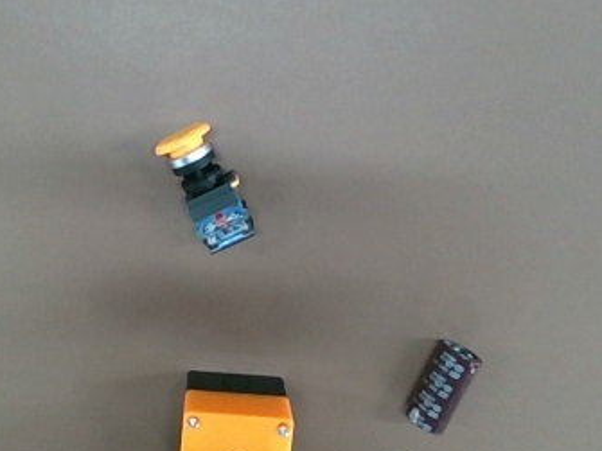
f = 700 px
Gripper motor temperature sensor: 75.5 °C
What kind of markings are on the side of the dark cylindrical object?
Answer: It has rows of pale printed markings on its side.
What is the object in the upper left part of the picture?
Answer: It is a push button with a yellow-orange mushroom-shaped head.
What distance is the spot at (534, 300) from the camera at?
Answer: about 0.519 meters
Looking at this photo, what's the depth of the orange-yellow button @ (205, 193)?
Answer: about 0.445 meters
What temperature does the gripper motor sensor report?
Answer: The gripper motor sensor reports 75.5 °C.
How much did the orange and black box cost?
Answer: I can't tell what the box cost from a photo.
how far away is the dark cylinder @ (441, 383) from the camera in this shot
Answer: about 0.501 meters
